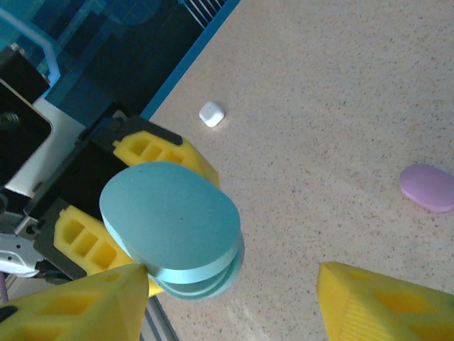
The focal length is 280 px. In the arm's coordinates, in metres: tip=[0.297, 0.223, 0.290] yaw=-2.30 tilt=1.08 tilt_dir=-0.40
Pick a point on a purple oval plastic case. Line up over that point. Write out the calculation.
Purple oval plastic case: pixel (428, 185)
Going straight down, the gripper lands at: (366, 315)
Offset right in the picture: about 0.093 m
Offset up in the picture: about 0.119 m
Picture right, in the arm's axes = (cos(yaw), sin(yaw)) = (cos(-2.30), sin(-2.30)) = (-0.666, -0.746)
Picture up, in the arm's axes = (-sin(yaw), cos(yaw)) = (0.746, -0.666)
Move = offset right * picture right + offset up * picture up = 0.093 * (-0.666, -0.746) + 0.119 * (0.746, -0.666) = (0.027, -0.149) m
Goal = tip + move = (0.297, 0.223) + (0.027, -0.149) = (0.324, 0.074) m
Distance to move = sqrt(0.027^2 + (-0.149)^2) = 0.151 m
Lined up before moving (within 0.02 m)? 0.151 >= 0.02, so no
